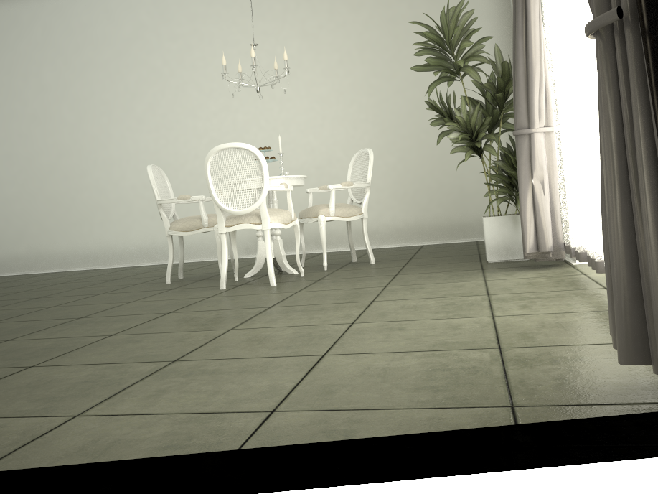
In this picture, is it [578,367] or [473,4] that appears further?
[473,4]

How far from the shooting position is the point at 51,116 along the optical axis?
27.9ft

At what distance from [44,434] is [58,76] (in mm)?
7822

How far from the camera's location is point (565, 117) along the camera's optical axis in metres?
3.64

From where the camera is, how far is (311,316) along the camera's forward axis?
126 inches

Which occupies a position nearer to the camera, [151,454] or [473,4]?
[151,454]

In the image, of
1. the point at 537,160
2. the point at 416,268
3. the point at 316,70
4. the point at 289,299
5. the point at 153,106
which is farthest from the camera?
the point at 153,106

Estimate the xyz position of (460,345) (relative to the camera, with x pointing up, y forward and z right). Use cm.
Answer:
(-35, 229, 47)

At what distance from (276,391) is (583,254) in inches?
92.1

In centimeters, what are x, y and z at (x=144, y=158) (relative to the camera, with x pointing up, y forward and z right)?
(116, 824, -241)

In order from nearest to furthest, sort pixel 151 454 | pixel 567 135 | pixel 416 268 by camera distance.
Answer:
pixel 151 454 → pixel 567 135 → pixel 416 268

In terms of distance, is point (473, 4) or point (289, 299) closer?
point (289, 299)

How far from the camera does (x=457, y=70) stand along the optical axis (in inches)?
192

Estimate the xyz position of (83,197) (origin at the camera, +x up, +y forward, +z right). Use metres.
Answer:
(0.66, 8.47, -3.28)

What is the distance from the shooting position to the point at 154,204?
826cm

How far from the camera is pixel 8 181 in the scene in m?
8.70

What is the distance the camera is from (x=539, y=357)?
202cm

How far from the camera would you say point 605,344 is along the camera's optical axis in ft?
6.94

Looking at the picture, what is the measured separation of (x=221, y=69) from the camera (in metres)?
7.93

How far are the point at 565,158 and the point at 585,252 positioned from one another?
0.67 m

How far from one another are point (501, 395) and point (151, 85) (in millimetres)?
7461

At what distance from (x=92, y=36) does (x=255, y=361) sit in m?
7.35

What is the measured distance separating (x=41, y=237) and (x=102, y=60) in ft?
8.29
